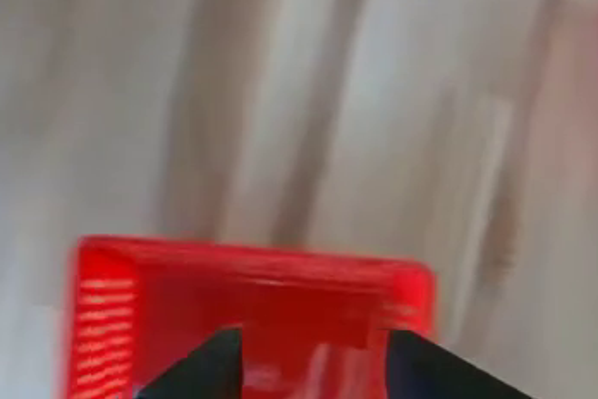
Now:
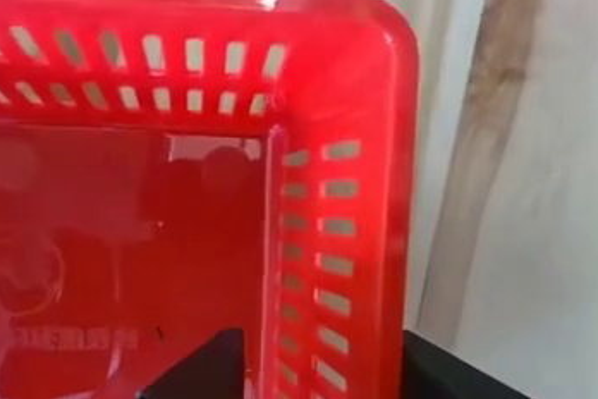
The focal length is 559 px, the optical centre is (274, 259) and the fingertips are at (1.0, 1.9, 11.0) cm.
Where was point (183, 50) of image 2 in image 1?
[331, 272]
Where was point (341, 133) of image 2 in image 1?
[408, 301]
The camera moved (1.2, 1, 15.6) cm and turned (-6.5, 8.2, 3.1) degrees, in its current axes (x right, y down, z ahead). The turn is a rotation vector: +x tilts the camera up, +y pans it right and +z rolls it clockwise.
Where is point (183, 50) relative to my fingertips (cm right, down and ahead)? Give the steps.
Same point in image 1: (331, 272)
Lens distortion: small
Without the rotation = (331, 272) rotated by (6.5, -8.2, -3.1) degrees = (250, 208)
Disparity in y = 208 - 50 = 158 px
Pixels from centre = 208 - 259 = -51 px
Depth = (focal length * move down - pixels from centre * move ahead) / disparity = (559 * 1 - (-51) * 15.6) / 158 = (559 - (-795.6)) / 158 = 1354.6 / 158 = 8.6 cm
Right of the camera = (x - centre x) * depth / focal length = (183 - 274) * 8.6 / 559 = -1.4 cm
Down from the camera = (y - centre y) * depth / focal length = (50 - 259) * 8.6 / 559 = -3.2 cm
From the fingertips = (right, down, depth) - fingertips = (-1.4, -3.2, 8.6) - (1.0, 1.9, 11.0) = (-2.4, -5.1, -2.4) cm
Between the fingers? no
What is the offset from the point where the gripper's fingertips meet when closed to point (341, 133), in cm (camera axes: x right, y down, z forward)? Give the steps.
Same point in image 1: (408, 301)
Lens distortion: small
Without the rotation = (408, 301) rotated by (6.5, -8.2, -3.1) degrees = (326, 232)
Disparity in y = 232 - 133 = 99 px
Pixels from centre = 232 - 259 = -27 px
Depth = (focal length * move down - pixels from centre * move ahead) / disparity = (559 * 1 - (-27) * 15.6) / 99 = (559 - (-421.2)) / 99 = 980.2 / 99 = 9.9 cm
Right of the camera = (x - centre x) * depth / focal length = (341 - 274) * 9.9 / 559 = 1.2 cm
Down from the camera = (y - centre y) * depth / focal length = (133 - 259) * 9.9 / 559 = -2.2 cm
From the fingertips = (right, down, depth) - fingertips = (1.2, -2.2, 9.9) - (1.0, 1.9, 11.0) = (0.2, -4.1, -1.1) cm
Between the fingers? no
